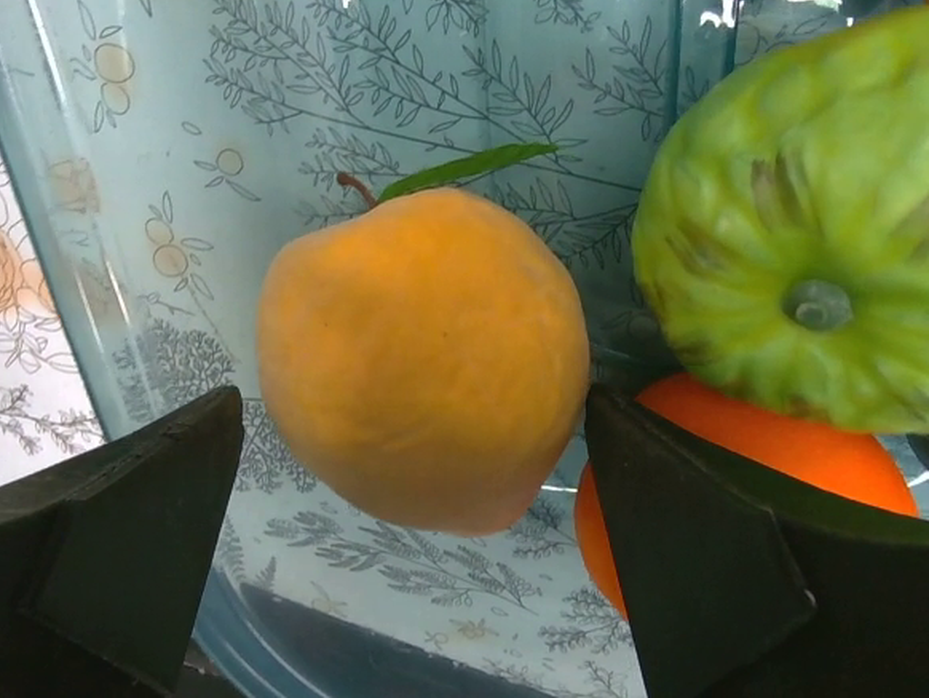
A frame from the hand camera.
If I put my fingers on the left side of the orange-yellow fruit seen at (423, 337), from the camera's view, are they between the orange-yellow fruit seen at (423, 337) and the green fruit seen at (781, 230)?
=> no
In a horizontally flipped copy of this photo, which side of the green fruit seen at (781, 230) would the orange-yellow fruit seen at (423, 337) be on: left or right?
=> right
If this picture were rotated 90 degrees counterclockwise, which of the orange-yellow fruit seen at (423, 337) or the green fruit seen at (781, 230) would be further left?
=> the green fruit
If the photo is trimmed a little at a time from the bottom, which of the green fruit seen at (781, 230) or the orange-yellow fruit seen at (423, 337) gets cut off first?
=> the orange-yellow fruit
